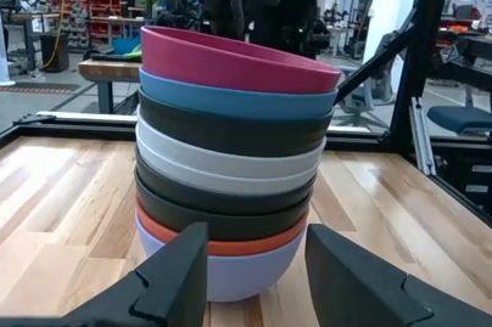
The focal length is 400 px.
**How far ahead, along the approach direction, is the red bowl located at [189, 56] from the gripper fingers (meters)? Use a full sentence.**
The axial distance from the jaws to the red bowl located at [189, 56] is 0.129 metres.

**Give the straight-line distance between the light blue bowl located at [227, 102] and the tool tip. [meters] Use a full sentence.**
The straight-line distance between the gripper tips and the light blue bowl located at [227, 102] is 0.128 metres.

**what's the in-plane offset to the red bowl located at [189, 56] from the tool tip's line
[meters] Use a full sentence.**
In the plane at right angles to the fingers, the tool must move to align with the red bowl located at [189, 56] by 0.032 metres left and 0.043 metres up.

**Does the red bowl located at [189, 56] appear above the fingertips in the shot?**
Yes.

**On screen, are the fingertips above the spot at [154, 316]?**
Yes.

